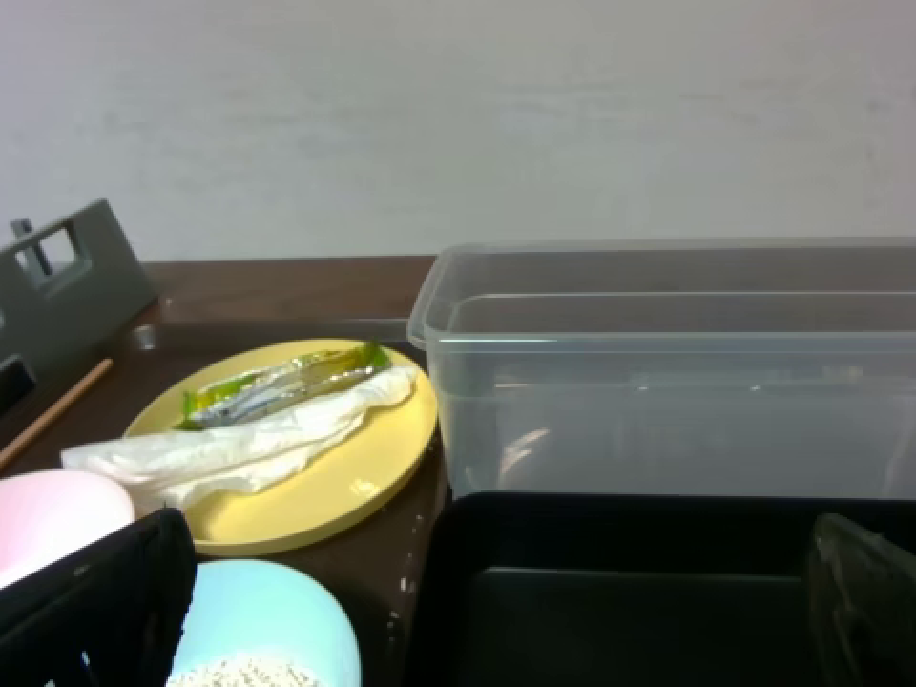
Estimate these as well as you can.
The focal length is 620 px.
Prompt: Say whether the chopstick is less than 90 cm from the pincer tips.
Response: Yes.

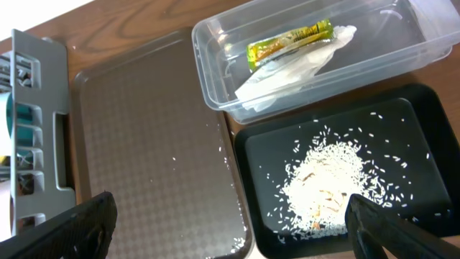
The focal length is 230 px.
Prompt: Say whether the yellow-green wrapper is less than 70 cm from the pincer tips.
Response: Yes.

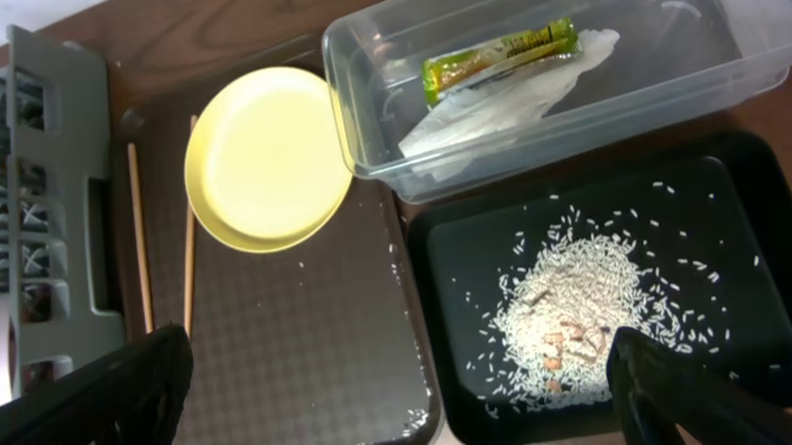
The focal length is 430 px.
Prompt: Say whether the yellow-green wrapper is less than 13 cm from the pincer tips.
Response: No.

